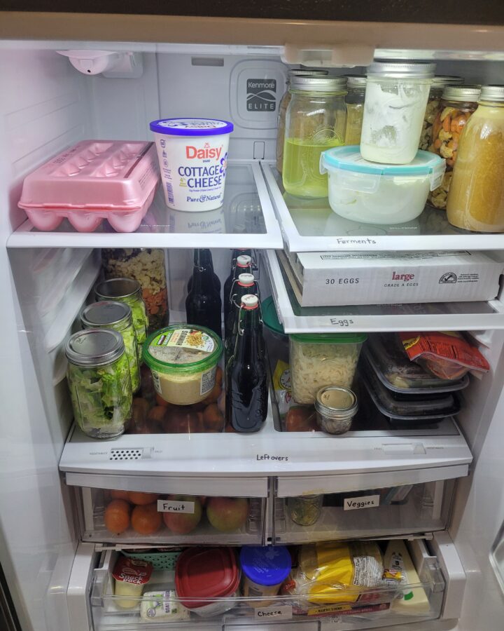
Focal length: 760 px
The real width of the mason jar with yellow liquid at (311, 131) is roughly 3.6 in.
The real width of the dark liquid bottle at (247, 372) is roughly 2.5 in.
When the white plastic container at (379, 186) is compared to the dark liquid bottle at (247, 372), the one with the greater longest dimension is the dark liquid bottle.
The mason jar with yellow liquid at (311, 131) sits 46.1 in from the camera.
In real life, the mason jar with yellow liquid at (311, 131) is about 7.4 in long.
